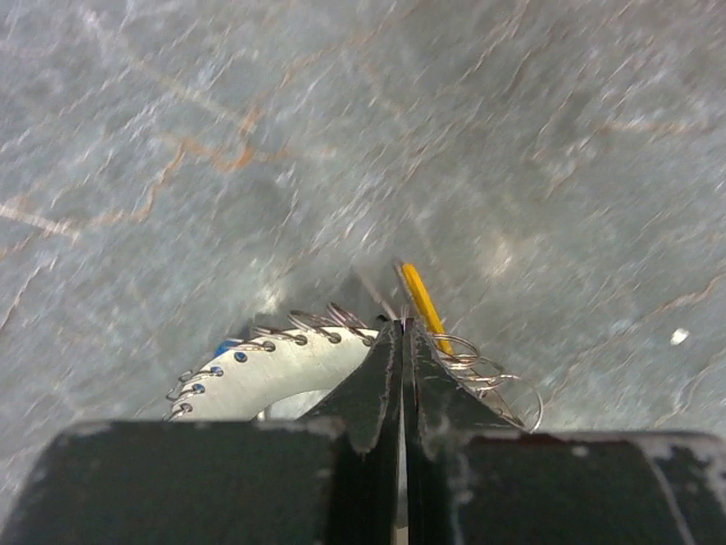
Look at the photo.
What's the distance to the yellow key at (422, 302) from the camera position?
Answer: 21.7 centimetres
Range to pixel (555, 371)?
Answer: 22.0 centimetres
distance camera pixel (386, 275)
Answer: 21.9 centimetres
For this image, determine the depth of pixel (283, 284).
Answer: 22.1 centimetres
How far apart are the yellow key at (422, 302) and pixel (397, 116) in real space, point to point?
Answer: 8.2 centimetres
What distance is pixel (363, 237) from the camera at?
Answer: 21.8 centimetres
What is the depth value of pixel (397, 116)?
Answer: 21.3 centimetres
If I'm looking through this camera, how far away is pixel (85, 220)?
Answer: 22.3 centimetres
